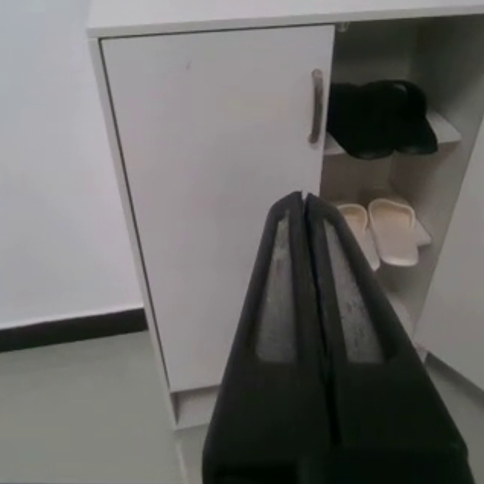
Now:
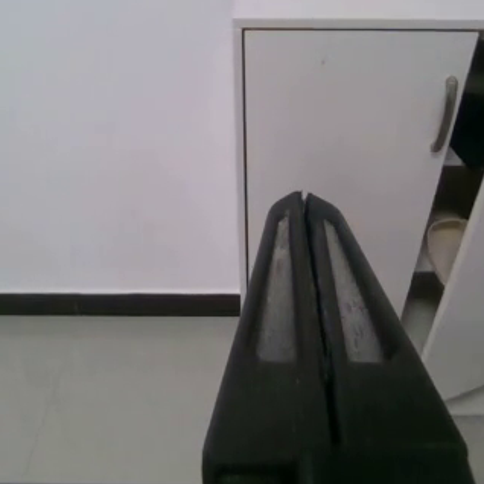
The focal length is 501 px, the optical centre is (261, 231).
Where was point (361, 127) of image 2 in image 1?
[237, 127]
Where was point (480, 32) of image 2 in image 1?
[335, 25]
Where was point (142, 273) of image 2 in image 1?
[44, 300]
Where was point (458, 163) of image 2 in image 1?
[339, 151]
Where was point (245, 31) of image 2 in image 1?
[102, 40]
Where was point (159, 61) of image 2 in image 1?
[26, 77]
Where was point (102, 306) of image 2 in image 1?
[5, 342]
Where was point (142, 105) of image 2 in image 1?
[15, 125]
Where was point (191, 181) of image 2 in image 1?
[81, 199]
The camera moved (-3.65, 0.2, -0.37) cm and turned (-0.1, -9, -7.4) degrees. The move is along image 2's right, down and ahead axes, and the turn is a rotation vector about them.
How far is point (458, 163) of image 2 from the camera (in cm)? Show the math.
Same point in image 1: (339, 151)
Lens distortion: small
Without the rotation = (339, 151) rotated by (0.1, 9, 7.4) degrees = (432, 163)
Shift in x = 432 - 458 = -26 px
Pixels from centre = 432 - 261 = 171 px
Depth = (focal length × move right - pixels from centre × move ahead) / shift = (501 × (-3.65) - 171 × (-0.37)) / (-26) = (-1828.65 - (-63.27)) / (-26) = -1765.38 / (-26) = 67.9 cm
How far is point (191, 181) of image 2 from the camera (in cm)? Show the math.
Same point in image 1: (81, 199)
Lens distortion: small
Without the rotation = (81, 199) rotated by (0.1, 9, 7.4) degrees = (171, 182)
Shift in x = 171 - 191 = -20 px
Pixels from centre = 171 - 261 = -90 px
Depth = (focal length × move right - pixels from centre × move ahead) / shift = (501 × (-3.65) - (-90) × (-0.37)) / (-20) = (-1828.65 - 33.3) / (-20) = -1861.95 / (-20) = 93.1 cm
